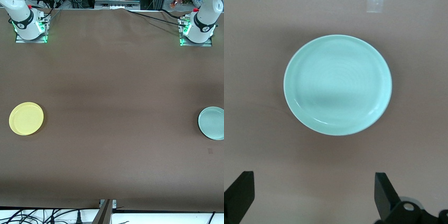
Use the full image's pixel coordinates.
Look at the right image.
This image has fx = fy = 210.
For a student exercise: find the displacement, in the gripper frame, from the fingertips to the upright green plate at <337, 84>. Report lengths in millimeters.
right: 27mm, then up: 70mm, then forward: 207mm
